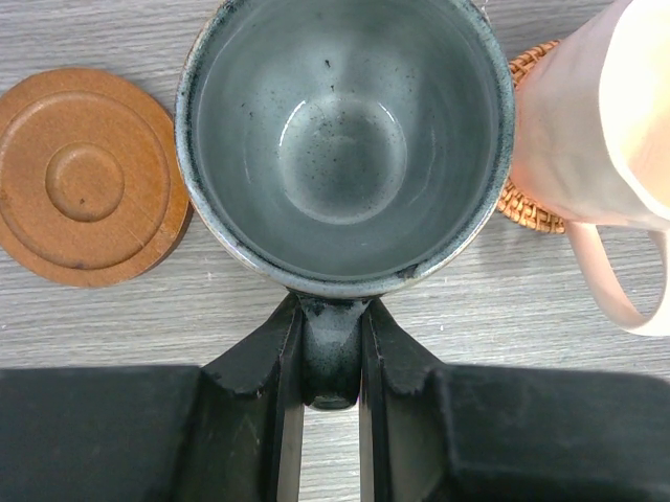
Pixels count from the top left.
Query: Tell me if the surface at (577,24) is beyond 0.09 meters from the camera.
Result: yes
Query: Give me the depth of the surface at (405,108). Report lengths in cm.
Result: 12.6
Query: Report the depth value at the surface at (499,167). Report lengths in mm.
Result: 96
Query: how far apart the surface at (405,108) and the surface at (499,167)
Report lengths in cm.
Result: 4.2
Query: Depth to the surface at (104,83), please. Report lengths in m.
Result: 0.199
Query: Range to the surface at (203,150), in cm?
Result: 10.2
